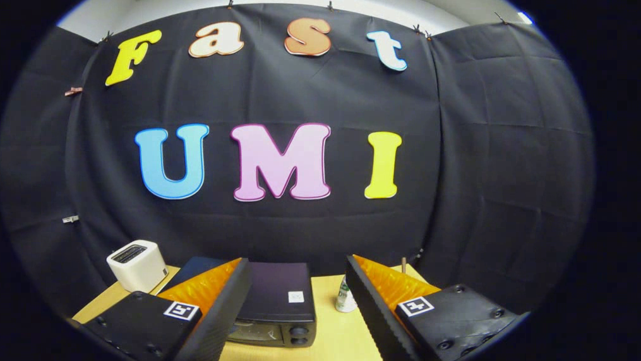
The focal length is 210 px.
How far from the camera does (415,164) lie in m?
0.943

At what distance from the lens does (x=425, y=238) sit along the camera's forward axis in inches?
40.85

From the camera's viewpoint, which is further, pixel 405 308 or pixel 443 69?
pixel 443 69

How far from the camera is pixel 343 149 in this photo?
835mm

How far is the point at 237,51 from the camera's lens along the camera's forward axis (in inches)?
26.27

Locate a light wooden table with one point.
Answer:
(331, 355)

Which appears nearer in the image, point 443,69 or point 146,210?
point 146,210

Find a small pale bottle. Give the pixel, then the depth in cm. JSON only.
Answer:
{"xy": [345, 298], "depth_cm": 48.0}

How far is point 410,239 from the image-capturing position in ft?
3.271

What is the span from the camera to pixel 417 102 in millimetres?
924

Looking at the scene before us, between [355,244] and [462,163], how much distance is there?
2.312 ft

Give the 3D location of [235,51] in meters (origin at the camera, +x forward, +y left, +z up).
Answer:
(0.666, 0.349, 0.636)

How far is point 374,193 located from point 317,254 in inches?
15.44

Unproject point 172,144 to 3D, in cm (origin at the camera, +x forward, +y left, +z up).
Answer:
(65.2, 57.6, 16.0)

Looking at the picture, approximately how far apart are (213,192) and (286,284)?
0.519m

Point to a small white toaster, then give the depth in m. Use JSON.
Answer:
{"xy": [137, 264], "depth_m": 0.378}

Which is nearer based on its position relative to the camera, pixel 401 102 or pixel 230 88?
pixel 230 88

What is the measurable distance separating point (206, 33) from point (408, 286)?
1144 millimetres

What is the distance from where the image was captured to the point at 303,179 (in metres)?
0.805

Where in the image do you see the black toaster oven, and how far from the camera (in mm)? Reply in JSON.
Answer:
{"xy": [276, 305], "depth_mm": 316}

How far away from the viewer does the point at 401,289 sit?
3.55 inches
